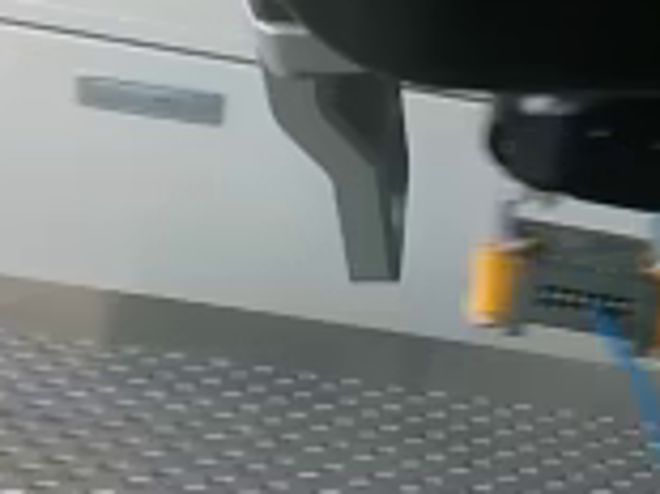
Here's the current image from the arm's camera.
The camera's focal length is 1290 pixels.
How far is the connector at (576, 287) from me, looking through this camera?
14.9 in
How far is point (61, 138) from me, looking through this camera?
43.9 in
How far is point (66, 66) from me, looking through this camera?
43.1 in
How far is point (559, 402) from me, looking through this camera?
23.8 in
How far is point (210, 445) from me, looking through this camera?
21.1 in
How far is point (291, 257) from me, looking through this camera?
44.7 in
